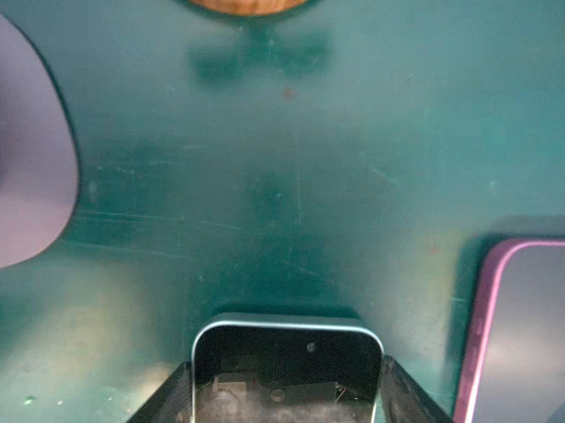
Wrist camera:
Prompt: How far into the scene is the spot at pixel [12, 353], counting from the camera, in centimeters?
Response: roughly 8.9 cm

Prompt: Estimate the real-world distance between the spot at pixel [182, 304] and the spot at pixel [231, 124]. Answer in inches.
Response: roughly 2.6 in

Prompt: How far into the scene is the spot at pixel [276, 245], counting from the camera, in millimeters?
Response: roughly 92 mm

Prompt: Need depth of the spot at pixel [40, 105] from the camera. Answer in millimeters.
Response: roughly 85 mm

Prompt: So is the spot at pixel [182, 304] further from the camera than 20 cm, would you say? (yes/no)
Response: no

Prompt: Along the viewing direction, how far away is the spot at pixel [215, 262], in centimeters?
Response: roughly 9.1 cm

